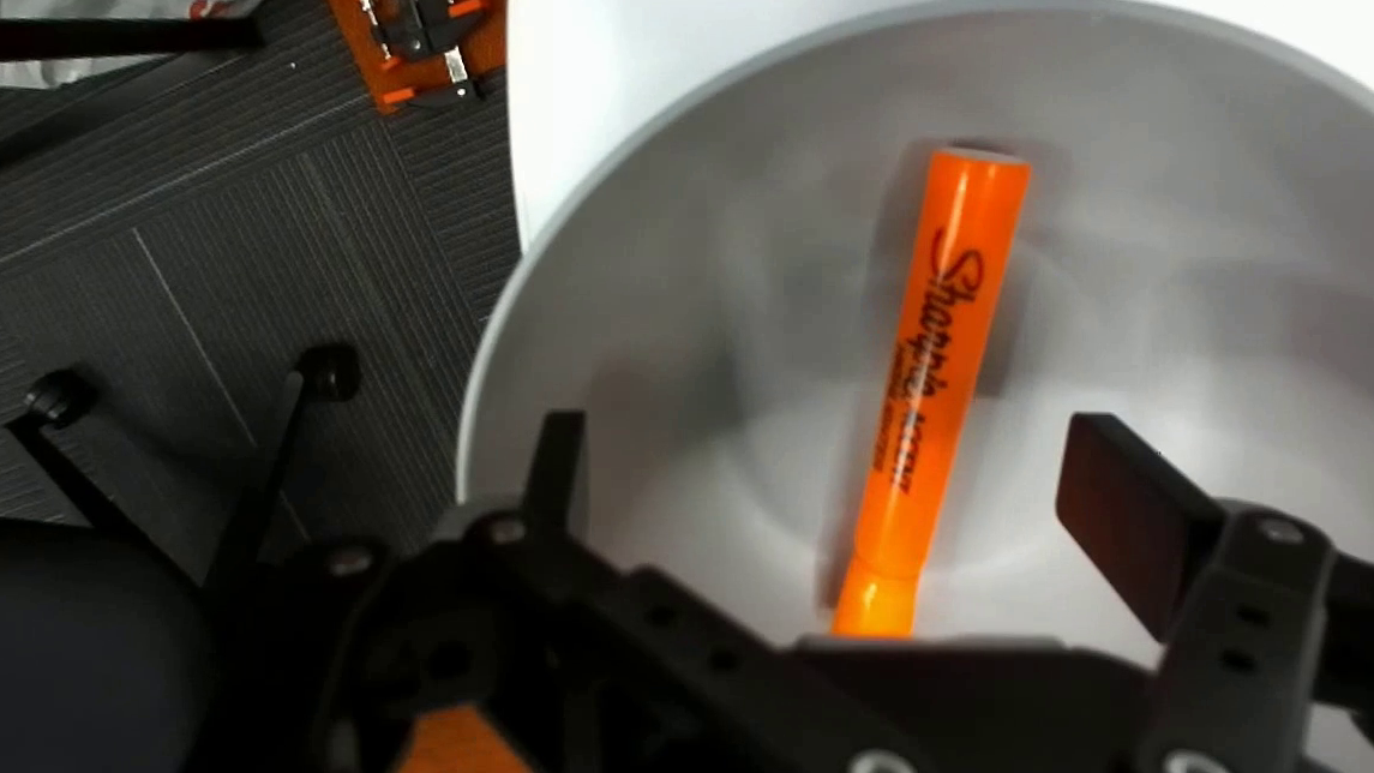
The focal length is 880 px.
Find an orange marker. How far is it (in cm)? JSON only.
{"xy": [937, 367], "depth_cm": 18.6}
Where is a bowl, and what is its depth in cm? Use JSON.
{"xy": [649, 261], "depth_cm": 17.3}
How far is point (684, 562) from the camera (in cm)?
21.0
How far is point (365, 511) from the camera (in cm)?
109.3
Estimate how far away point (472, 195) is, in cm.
91.7
